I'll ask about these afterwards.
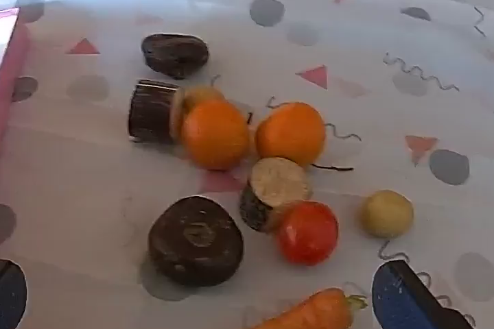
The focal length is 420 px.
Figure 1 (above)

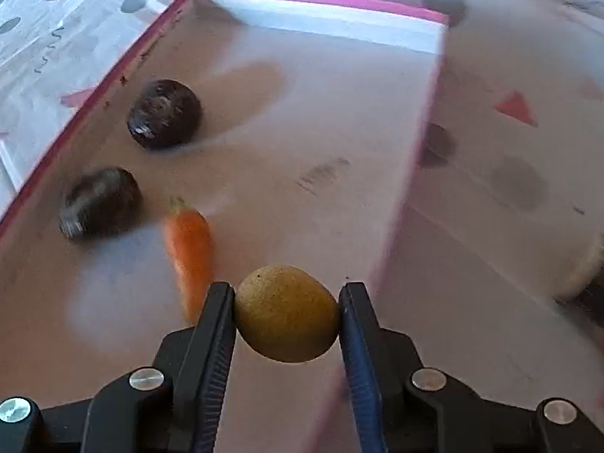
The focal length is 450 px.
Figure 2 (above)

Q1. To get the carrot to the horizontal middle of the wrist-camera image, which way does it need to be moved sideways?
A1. right

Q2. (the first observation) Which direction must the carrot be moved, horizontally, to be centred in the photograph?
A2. left

